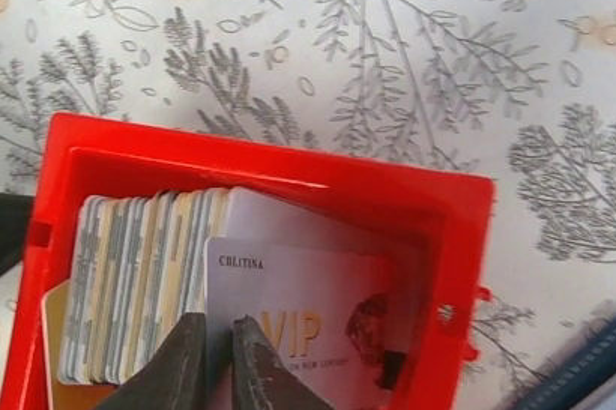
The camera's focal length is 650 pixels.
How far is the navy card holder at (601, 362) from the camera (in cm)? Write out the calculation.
Actual size ≈ 1.5 cm
Opposite edges: (552, 361), (578, 403)
Size in the image = √((578 - 552)² + (403 - 361)²) = 49 px
Distance from the camera = focal length · actual size / size in the image = 650 · 1.5 / 49 = 19.9 cm
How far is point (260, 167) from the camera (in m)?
0.170
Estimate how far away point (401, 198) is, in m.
0.163
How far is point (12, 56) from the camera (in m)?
0.277
